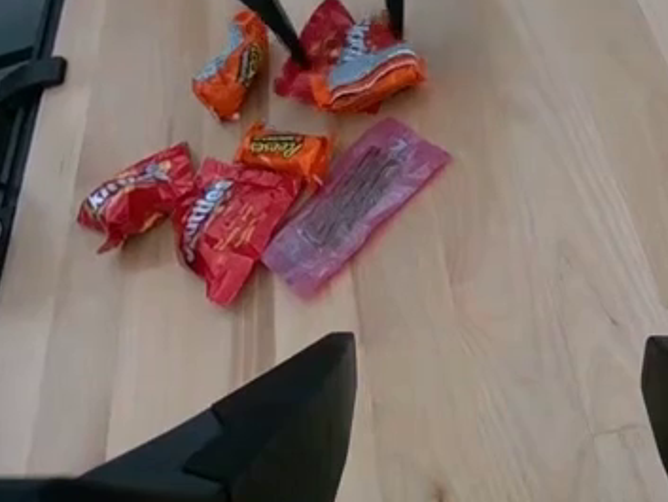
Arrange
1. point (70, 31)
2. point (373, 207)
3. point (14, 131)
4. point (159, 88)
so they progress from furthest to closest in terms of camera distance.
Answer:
point (70, 31)
point (14, 131)
point (159, 88)
point (373, 207)

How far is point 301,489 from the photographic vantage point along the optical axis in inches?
3.13

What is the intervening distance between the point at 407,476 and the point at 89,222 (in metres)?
0.251

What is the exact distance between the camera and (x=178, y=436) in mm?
71

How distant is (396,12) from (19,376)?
0.299 metres

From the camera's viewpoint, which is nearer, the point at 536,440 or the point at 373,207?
the point at 536,440

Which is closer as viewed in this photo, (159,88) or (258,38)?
(258,38)

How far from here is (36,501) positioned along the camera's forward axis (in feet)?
0.126

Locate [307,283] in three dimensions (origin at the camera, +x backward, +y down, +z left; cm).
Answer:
(-32.8, 1.7, 1.2)

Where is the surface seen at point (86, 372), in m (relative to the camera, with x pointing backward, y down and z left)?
(-0.359, 0.065, 0.131)

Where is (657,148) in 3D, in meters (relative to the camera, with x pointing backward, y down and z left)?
(-0.285, -0.052, -0.163)

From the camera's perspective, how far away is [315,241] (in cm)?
33.6

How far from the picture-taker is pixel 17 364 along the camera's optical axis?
380 millimetres

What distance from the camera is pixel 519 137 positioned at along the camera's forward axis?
32.0 cm

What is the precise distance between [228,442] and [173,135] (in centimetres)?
38.0

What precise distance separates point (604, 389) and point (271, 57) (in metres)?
0.305

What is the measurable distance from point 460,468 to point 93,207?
260 mm

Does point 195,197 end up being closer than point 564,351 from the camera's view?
No

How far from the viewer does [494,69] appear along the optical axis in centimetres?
34.9

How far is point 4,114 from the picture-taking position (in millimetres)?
510

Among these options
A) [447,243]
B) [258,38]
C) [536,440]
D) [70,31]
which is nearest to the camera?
[536,440]

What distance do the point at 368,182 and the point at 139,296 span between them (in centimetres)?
14.5

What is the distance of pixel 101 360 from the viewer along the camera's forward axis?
359 mm
